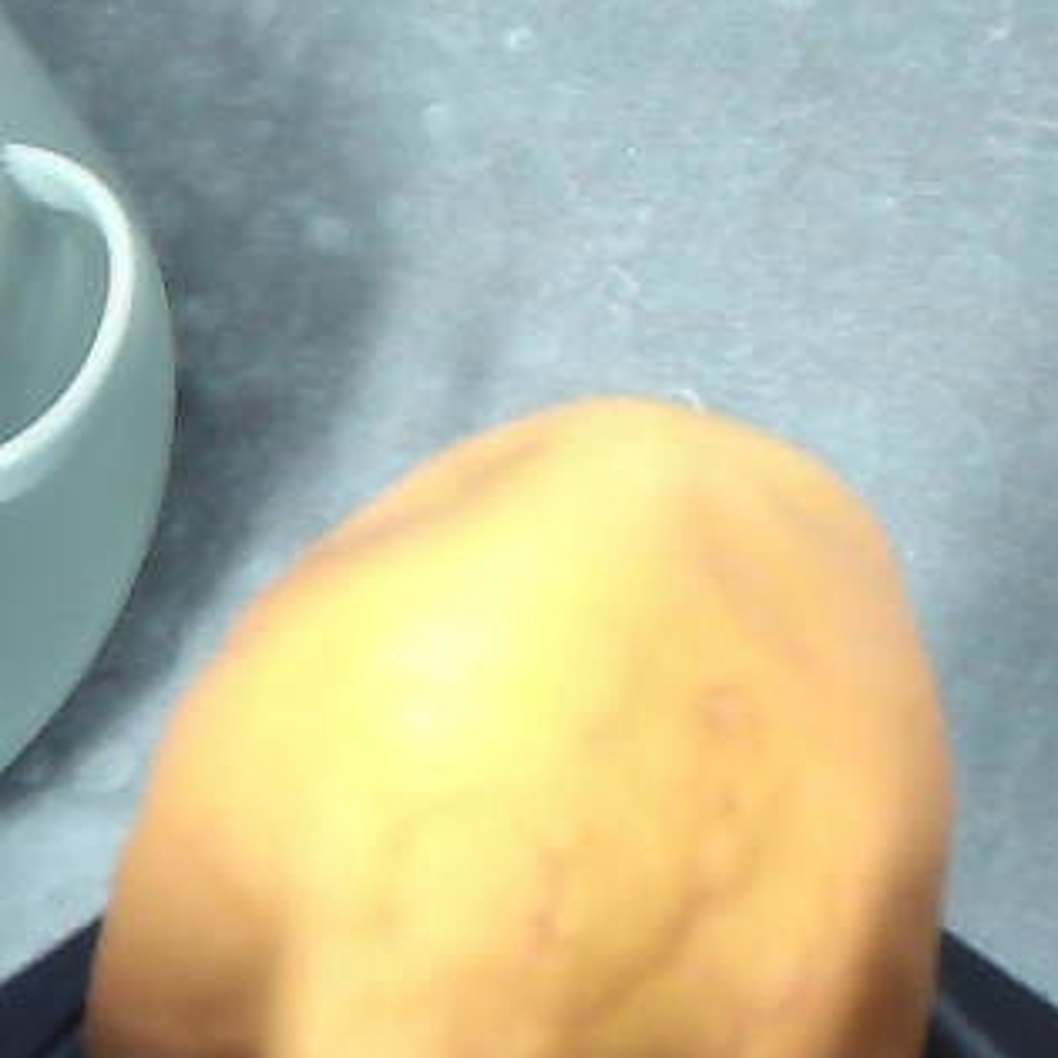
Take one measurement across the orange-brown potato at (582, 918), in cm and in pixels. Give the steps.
True span: about 5.9 cm
Edges: (109, 918), (938, 918)
Span in the image = 938 - 109 = 829 px
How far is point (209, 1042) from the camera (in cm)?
10.0
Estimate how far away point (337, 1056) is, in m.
0.09
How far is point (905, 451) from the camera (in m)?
0.36
